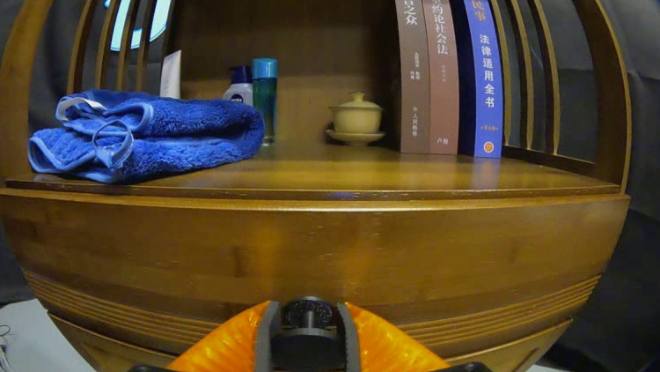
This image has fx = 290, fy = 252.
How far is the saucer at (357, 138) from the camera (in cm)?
40.8
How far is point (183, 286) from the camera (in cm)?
14.0
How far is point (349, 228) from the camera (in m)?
0.134
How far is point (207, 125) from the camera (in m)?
0.214
